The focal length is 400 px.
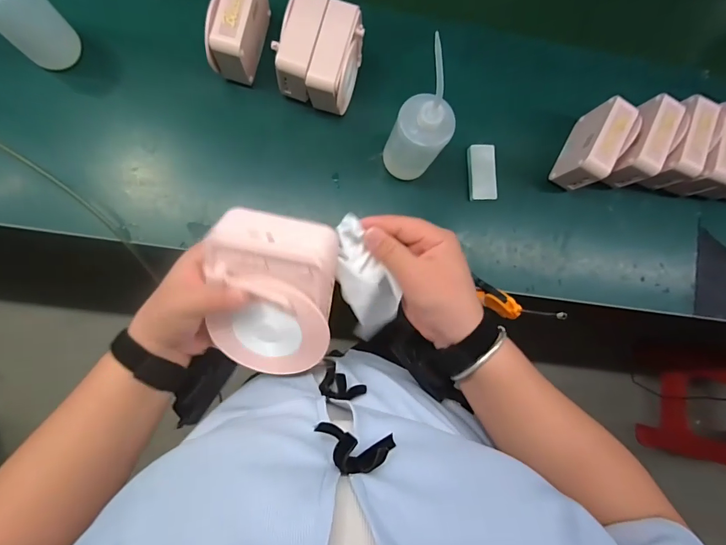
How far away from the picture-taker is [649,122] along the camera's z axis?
603mm

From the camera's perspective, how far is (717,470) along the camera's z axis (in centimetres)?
122.5

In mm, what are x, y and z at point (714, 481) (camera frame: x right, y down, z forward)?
(1078, 639, 1237)

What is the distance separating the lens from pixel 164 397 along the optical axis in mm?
370

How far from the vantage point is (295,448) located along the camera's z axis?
0.787 ft

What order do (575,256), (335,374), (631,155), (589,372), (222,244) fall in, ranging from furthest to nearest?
(589,372), (575,256), (631,155), (335,374), (222,244)

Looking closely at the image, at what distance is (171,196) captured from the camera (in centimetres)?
61.1

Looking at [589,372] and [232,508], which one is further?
[589,372]

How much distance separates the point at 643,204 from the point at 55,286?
5.428ft

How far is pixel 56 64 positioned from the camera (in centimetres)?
57.3

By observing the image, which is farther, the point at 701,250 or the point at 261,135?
the point at 701,250

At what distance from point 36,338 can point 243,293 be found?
4.755 feet

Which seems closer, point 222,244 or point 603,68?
point 222,244

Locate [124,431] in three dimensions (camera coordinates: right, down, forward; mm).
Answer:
(-199, 132, 337)

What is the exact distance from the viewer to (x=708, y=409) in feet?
4.65

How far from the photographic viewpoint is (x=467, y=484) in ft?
0.78

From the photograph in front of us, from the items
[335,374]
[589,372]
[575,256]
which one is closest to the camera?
[335,374]

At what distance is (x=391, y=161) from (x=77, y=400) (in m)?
0.49

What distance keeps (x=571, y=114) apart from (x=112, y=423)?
0.77 m

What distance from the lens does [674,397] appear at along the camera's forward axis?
1257 millimetres

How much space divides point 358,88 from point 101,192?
444 millimetres

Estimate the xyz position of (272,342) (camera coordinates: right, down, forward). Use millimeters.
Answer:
(-77, 59, 341)

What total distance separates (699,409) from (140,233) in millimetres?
1843
